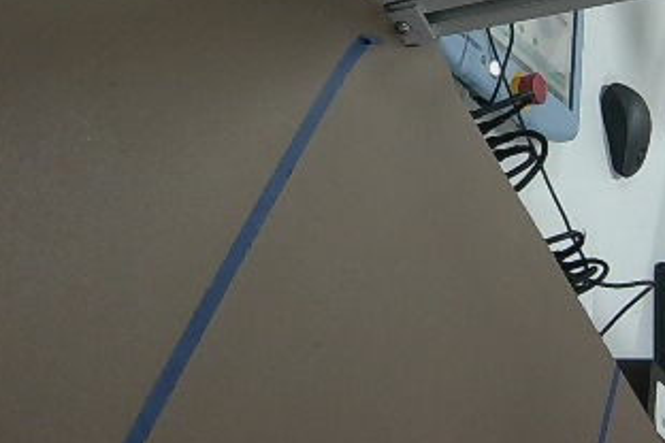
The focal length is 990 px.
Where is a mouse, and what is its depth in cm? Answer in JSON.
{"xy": [623, 105], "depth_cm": 112.0}
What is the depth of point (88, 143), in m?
0.403
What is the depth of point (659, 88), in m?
1.304
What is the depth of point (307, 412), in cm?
48.9
